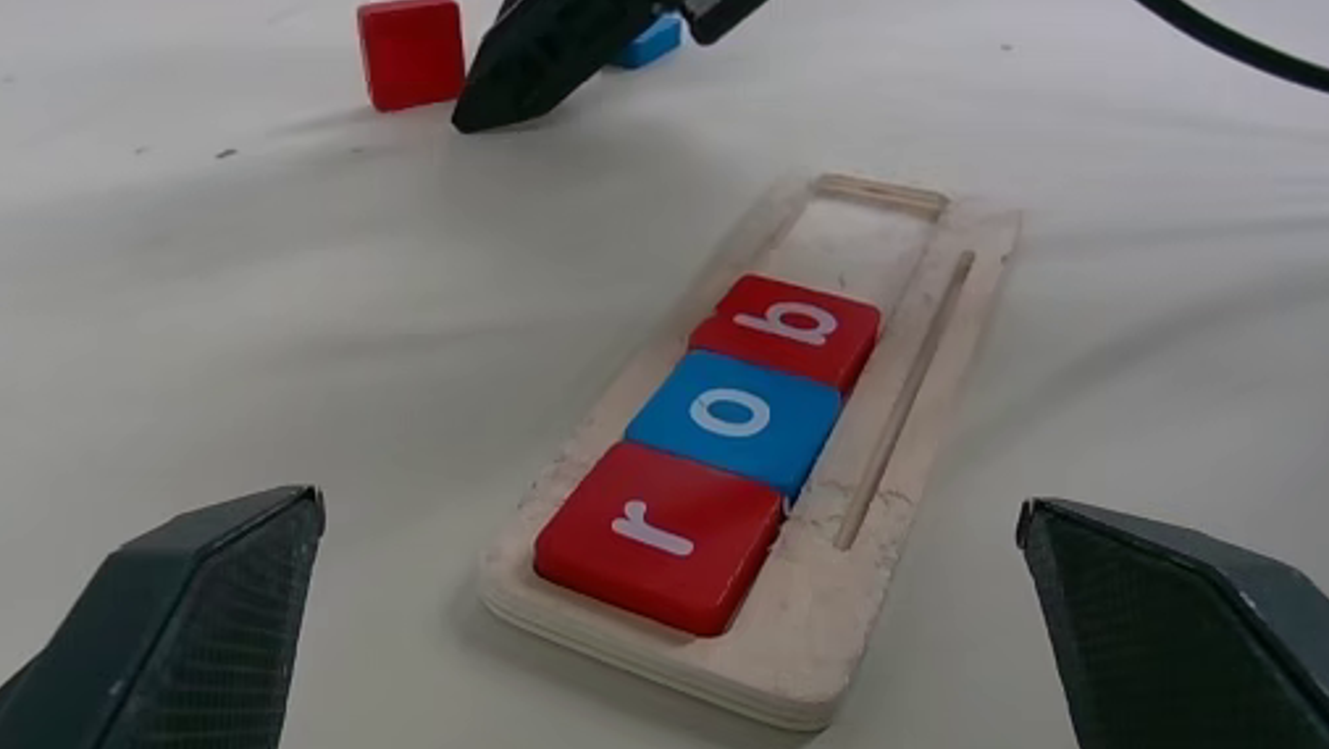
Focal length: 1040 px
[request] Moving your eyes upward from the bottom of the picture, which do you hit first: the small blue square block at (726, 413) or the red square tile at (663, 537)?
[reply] the red square tile
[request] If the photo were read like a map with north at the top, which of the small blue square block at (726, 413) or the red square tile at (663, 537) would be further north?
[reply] the small blue square block
